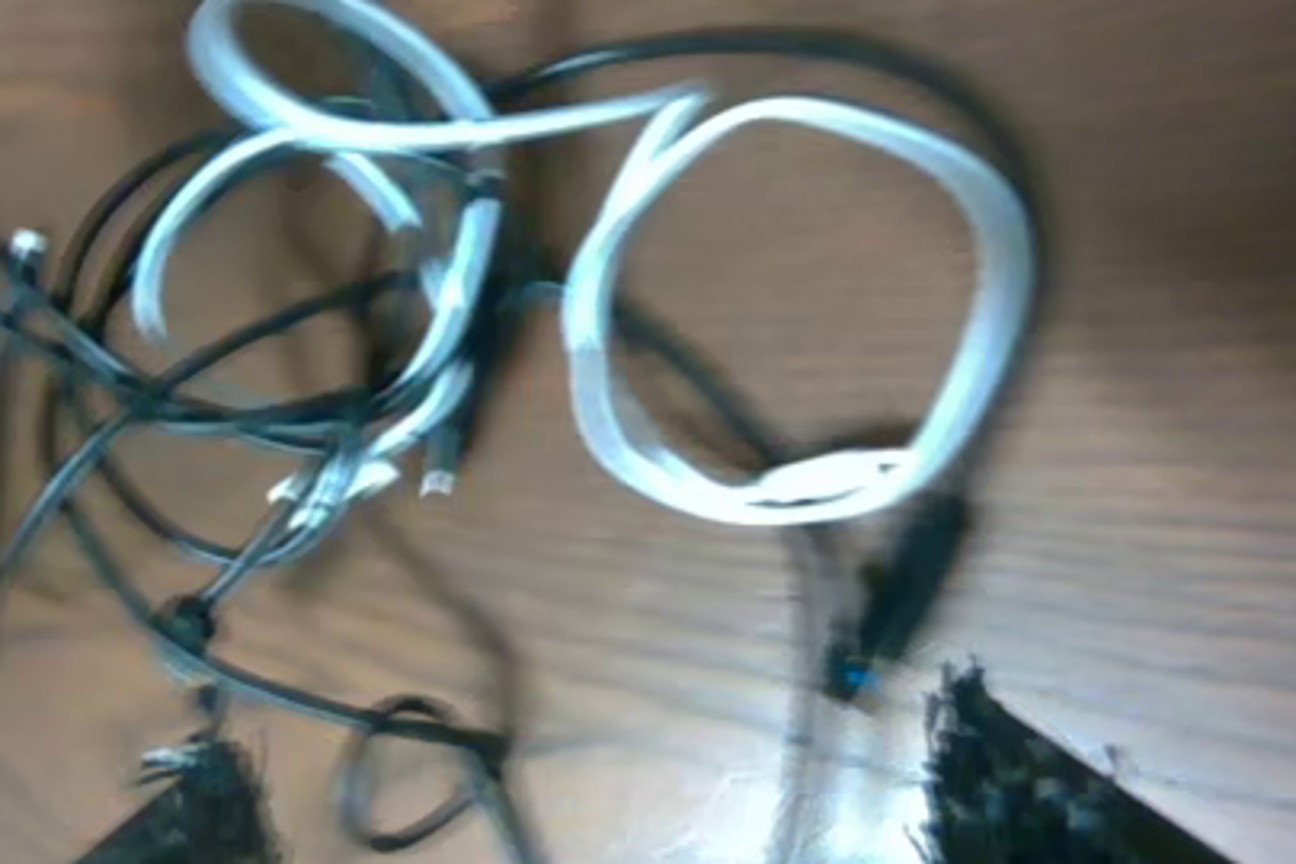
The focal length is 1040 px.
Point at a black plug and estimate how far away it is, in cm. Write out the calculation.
Location: (907, 580)
Edge pixels: (843, 702), (953, 489)
Size in the image = √((953 - 843)² + (702 - 489)²) = 240 px
Actual size ≈ 4.8 cm
Distance from the camera = focal length × actual size / size in the image = 1040 × 4.8 / 240 = 20.8 cm
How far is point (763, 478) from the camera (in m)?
0.222
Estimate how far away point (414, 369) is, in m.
0.259
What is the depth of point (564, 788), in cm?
24.6
